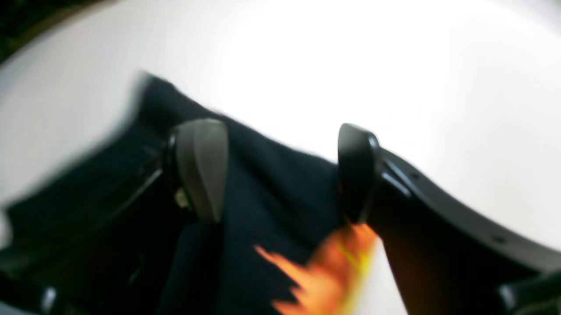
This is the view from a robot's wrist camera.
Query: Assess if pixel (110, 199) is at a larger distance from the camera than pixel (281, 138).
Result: No.
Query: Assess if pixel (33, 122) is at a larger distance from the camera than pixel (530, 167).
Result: Yes.
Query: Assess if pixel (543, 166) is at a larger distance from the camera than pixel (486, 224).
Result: Yes.
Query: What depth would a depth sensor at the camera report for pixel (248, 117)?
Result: 23.3 centimeters.
